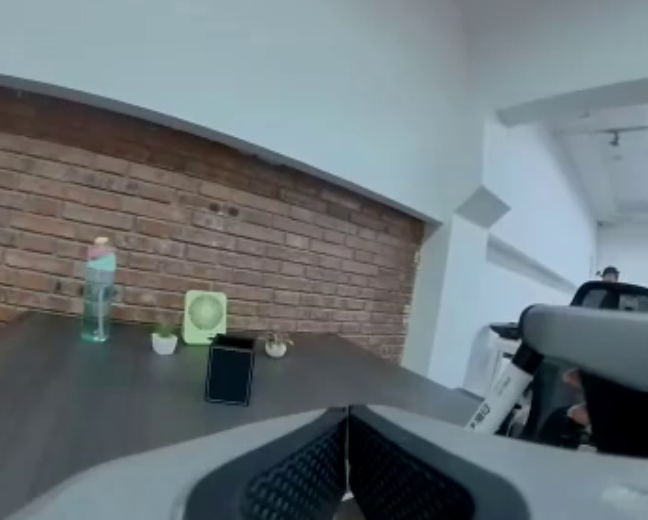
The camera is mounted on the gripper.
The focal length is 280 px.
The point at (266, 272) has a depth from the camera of 1145 mm.
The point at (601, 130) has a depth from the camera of 2237 mm.
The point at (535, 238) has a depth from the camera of 2286 mm.
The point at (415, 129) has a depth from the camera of 1342 mm.
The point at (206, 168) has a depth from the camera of 1001 mm.
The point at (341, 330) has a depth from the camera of 1345 mm.
